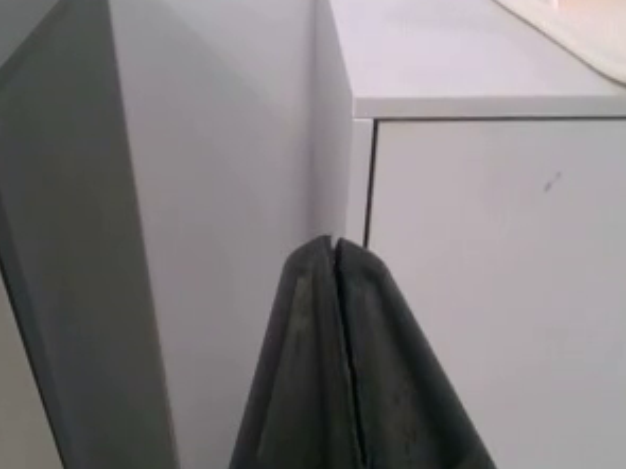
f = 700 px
**Question:** Checking: how far is the point at [202, 122] from my camera right now?
Options: 125 cm | 58 cm
**Answer:** 58 cm

**Question:** Camera-to-point at [7, 357] range?
Options: 67 cm | 38 cm | 116 cm | 22 cm
**Answer:** 38 cm

**Question:** Depth reading at the point at [561, 338]?
Options: 39 cm | 25 cm | 11 cm | 17 cm
**Answer:** 39 cm

**Question:** Range to the point at [124, 9]?
Options: 109 cm | 26 cm | 54 cm
**Answer:** 54 cm

**Question:** How far does the point at [542, 340] lie from the point of view of this shot?
Options: 65 cm | 109 cm | 39 cm | 23 cm
**Answer:** 39 cm

**Question:** What is the distance between the camera and the point at [540, 459]?
Options: 29 cm | 44 cm
**Answer:** 44 cm

